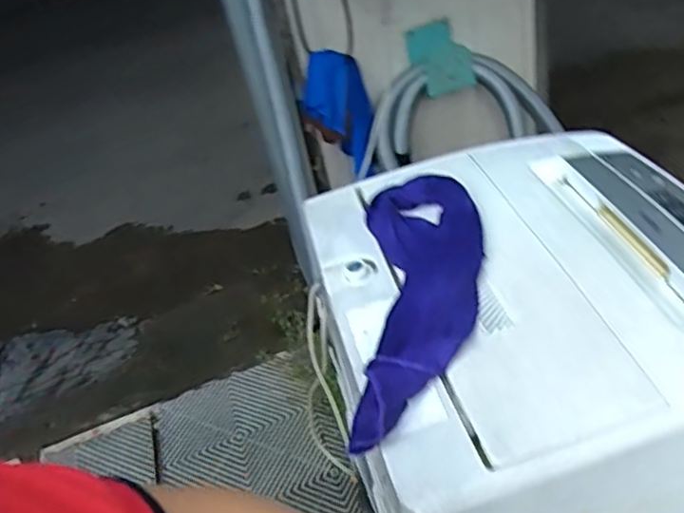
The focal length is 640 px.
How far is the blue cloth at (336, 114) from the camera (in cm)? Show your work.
Opposite edges: (312, 52), (356, 174)
Physical size ≈ 25.6 cm
Apparent size = √((356 - 312)² + (174 - 52)²) = 130 px
Distance from the camera = focal length × physical size / apparent size = 640 × 25.6 / 130 = 126.0 cm
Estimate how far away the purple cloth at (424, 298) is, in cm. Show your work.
Opposite edges: (398, 185), (378, 445)
Physical size ≈ 28.2 cm
Apparent size = √((398 - 378)² + (445 - 185)²) = 261 px
Distance from the camera = focal length × physical size / apparent size = 640 × 28.2 / 261 = 69.1 cm
